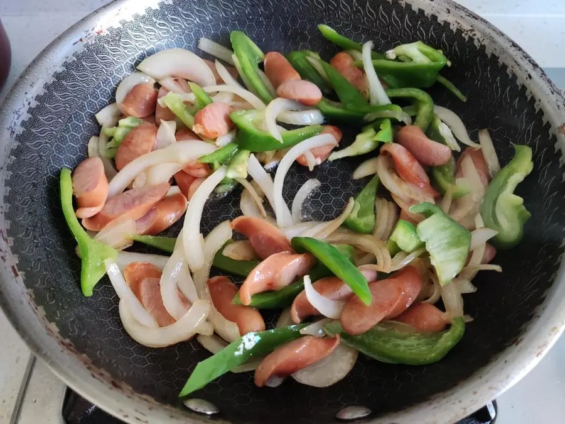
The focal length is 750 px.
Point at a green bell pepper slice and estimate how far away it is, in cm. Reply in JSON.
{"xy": [401, 343], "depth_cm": 33.1}
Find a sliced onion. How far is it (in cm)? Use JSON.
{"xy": [158, 157], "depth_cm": 39.0}
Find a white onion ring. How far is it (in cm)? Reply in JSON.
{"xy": [196, 218], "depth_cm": 37.5}
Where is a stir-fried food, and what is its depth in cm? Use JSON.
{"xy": [275, 247], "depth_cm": 35.9}
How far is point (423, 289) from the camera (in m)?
0.36
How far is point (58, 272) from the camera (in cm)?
35.4
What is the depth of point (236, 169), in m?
0.39
